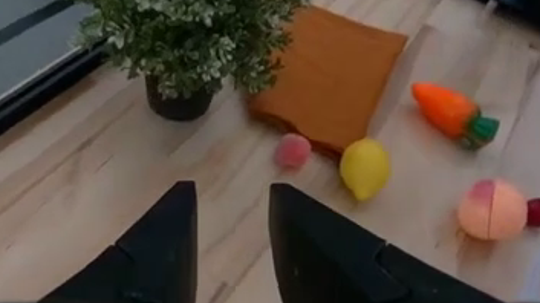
In the real scene, the surface at x=459, y=276 and the surface at x=505, y=110 are separated by 242mm, point to point.
In this image, the depth of the surface at x=386, y=43 is roughly 624mm.
The surface at x=429, y=164 has a depth from the camera of 518mm.
